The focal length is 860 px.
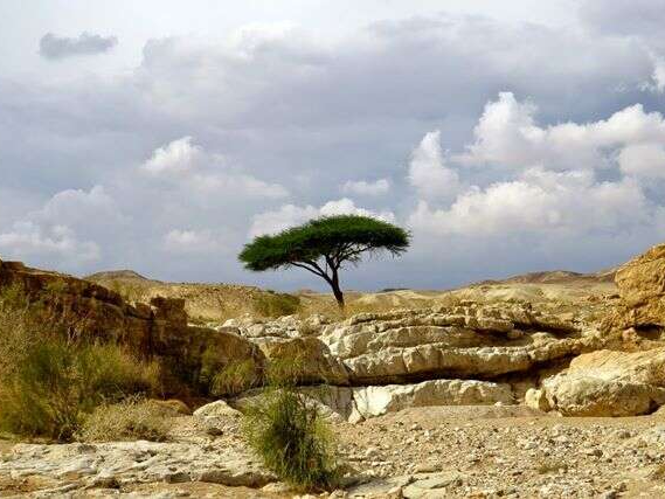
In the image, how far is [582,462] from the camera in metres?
7.97

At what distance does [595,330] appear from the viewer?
57.7 ft

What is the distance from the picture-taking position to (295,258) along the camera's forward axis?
33.8 m

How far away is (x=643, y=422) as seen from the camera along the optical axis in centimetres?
1046

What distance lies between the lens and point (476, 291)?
44.6 meters

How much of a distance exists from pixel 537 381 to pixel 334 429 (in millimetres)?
7281

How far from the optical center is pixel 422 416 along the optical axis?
12743 millimetres

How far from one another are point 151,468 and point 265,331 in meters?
10.6

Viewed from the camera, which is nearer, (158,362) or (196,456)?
(196,456)

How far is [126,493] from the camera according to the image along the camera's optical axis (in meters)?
7.19

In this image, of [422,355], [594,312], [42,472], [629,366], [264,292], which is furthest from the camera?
[264,292]

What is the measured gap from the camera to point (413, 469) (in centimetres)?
813

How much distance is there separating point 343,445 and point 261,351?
314 inches

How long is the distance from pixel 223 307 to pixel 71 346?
20.5m

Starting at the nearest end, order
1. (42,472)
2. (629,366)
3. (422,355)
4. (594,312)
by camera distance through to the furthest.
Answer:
(42,472) → (629,366) → (422,355) → (594,312)

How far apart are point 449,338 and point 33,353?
896 centimetres

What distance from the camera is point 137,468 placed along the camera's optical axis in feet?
25.6

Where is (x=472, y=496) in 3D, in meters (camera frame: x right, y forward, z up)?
(1.14, 7.02, -2.01)

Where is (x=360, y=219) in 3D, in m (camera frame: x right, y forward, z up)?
(1.11, 34.30, 1.21)

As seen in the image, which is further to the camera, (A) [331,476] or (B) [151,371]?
(B) [151,371]

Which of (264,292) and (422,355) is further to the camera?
(264,292)

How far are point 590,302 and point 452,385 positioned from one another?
34.7 ft

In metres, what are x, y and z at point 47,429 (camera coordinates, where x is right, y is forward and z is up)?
(-3.32, 10.14, -2.10)
